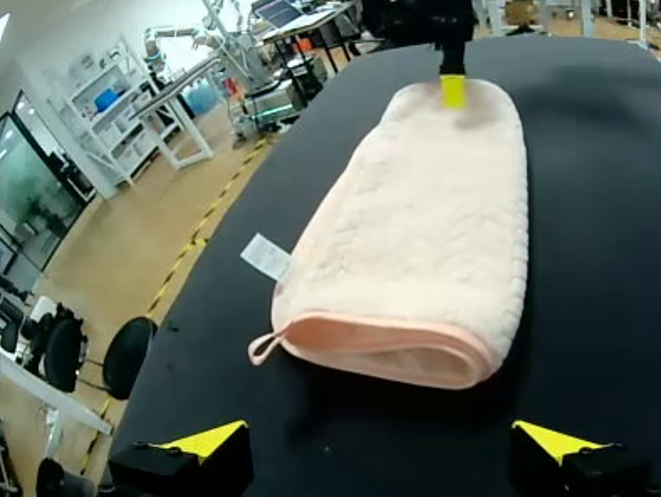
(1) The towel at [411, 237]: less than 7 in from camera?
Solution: No.
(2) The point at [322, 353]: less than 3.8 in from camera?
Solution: No.
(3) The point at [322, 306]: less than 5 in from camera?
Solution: No.
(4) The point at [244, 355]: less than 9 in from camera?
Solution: No.
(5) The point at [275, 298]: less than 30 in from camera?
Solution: Yes.
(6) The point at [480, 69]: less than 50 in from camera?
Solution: Yes.
